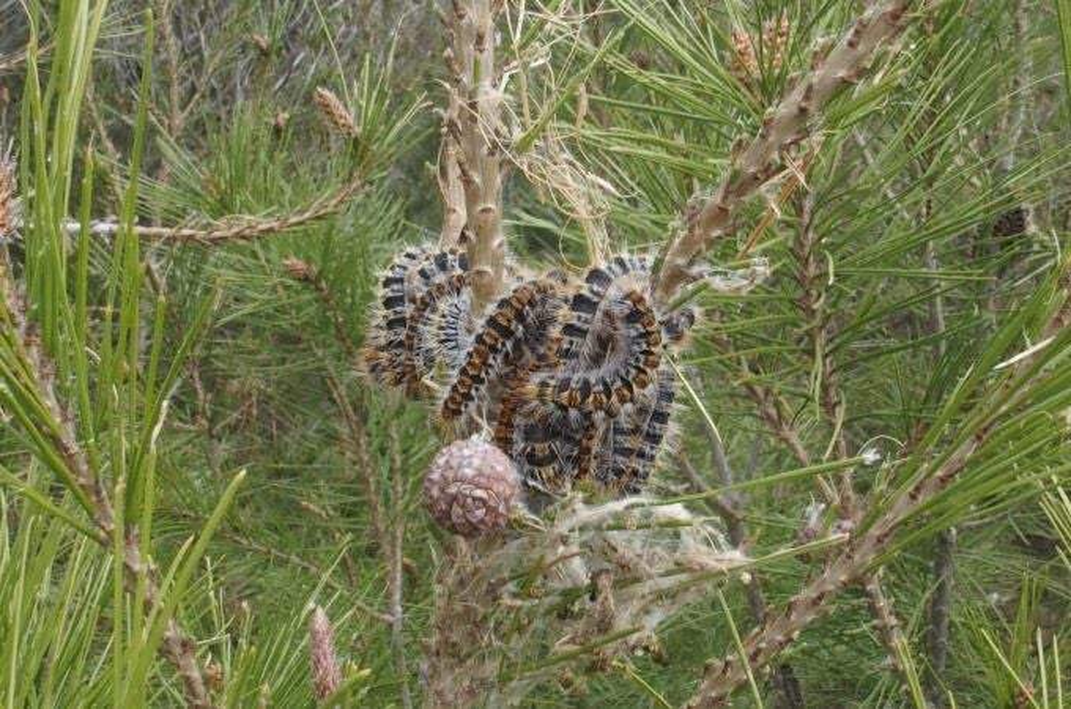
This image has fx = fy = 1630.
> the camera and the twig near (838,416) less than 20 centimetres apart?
no
